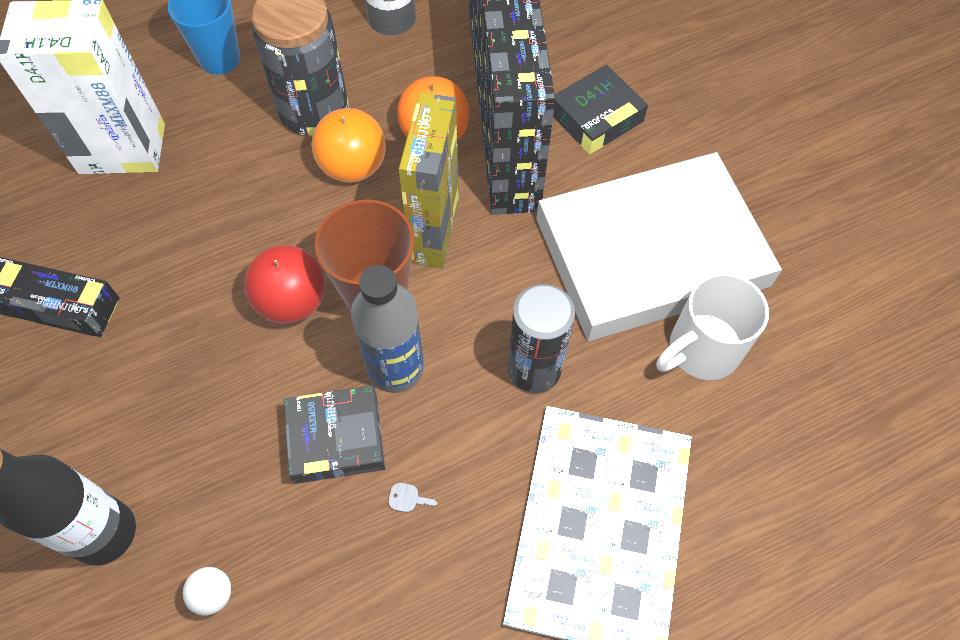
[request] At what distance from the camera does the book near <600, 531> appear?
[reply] 76.8 cm.
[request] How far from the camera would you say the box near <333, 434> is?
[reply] 78.9 cm.
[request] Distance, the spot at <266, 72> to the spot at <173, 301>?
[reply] 26.0 cm.
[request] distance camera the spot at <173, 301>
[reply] 88.0 cm.
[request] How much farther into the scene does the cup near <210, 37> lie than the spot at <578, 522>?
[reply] 18.0 cm.
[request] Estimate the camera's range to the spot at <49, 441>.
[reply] 81.3 cm.
